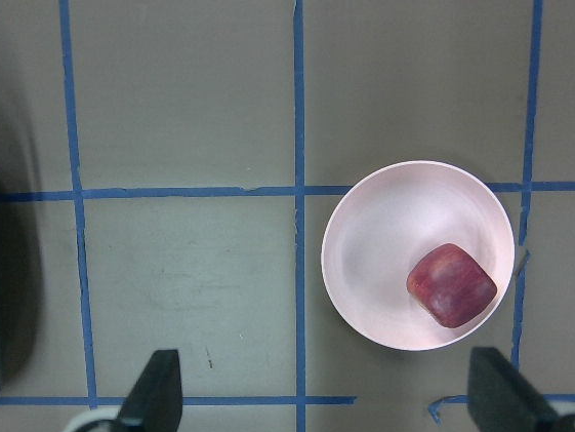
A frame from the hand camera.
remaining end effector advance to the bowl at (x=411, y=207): 35.9 centimeters
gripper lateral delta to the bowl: 10.9 centimeters right
